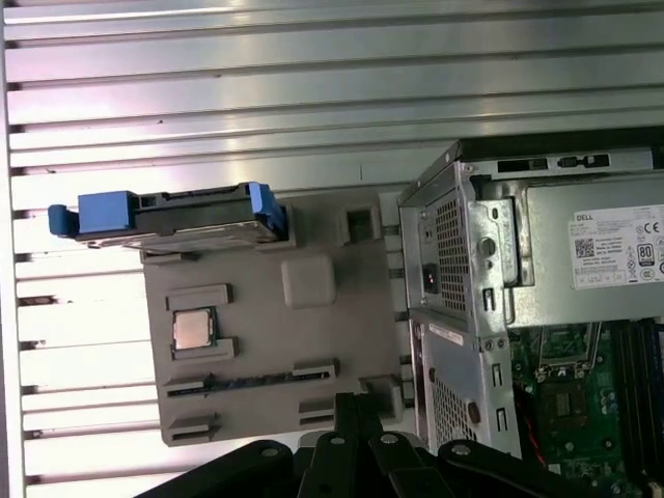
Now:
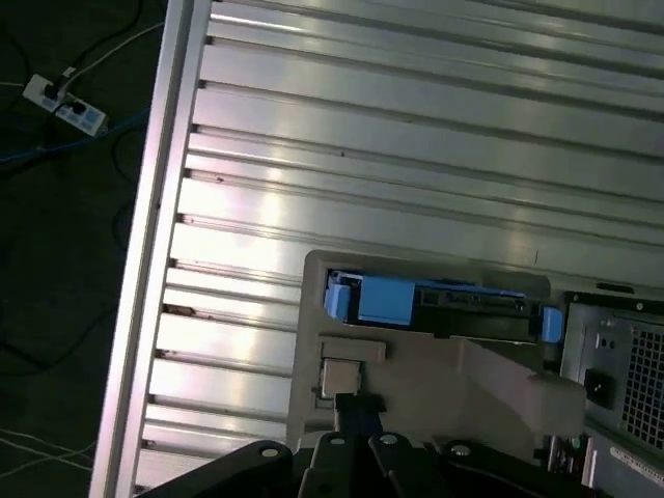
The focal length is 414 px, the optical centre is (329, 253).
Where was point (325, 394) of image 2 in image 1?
[180, 346]
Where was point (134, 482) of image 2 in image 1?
[25, 474]
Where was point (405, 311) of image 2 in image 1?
[122, 216]
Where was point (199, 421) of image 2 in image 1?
[79, 402]
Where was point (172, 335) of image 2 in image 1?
[35, 326]
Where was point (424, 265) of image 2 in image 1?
hidden
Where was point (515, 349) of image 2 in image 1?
[358, 264]
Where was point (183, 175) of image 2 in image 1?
[12, 175]
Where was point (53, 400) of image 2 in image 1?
hidden
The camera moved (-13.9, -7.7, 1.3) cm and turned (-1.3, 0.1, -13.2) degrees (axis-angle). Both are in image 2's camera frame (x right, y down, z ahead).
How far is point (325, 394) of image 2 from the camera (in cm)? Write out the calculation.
Same point in image 1: (180, 346)
Lens distortion: small
Without the rotation = (180, 346) rotated by (1.3, -0.1, 13.2) degrees = (164, 300)
Parallax in x = 164 - 325 = -161 px
Pixels from centre = 164 - 329 = -165 px
Depth = (focal length * move right - pixels from centre * move ahead) / parallax = (414 * (-13.9) - (-165) * 1.3) / (-161) = (-5754.6 - (-214.5)) / (-161) = -5540.1 / (-161) = 34.4 cm
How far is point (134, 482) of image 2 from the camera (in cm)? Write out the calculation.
Same point in image 1: (25, 474)
Lens distortion: small
Without the rotation = (25, 474) rotated by (1.3, -0.1, 13.2) degrees = (-14, 388)
Parallax in x = -14 - 134 = -148 px
Pixels from centre = -14 - 329 = -343 px
Depth = (focal length * move right - pixels from centre * move ahead) / parallax = (414 * (-13.9) - (-343) * 1.3) / (-148) = (-5754.6 - (-445.9)) / (-148) = -5308.7 / (-148) = 35.9 cm
